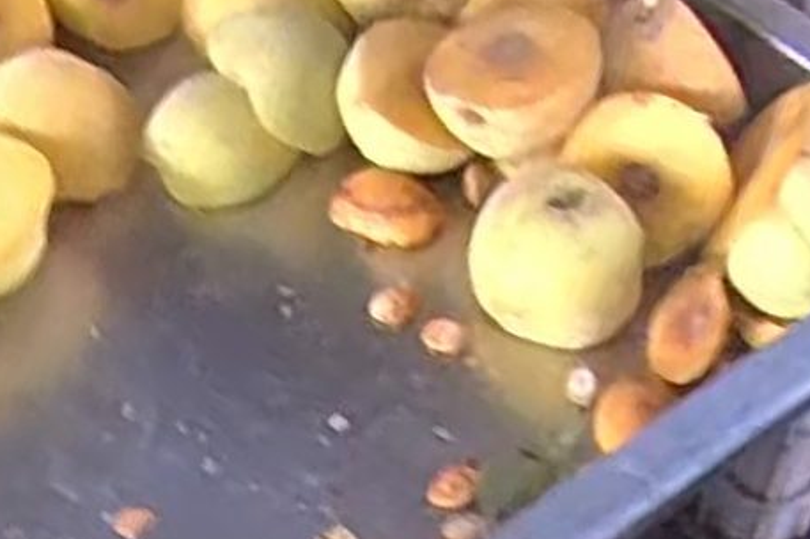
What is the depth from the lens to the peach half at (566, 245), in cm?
48.3
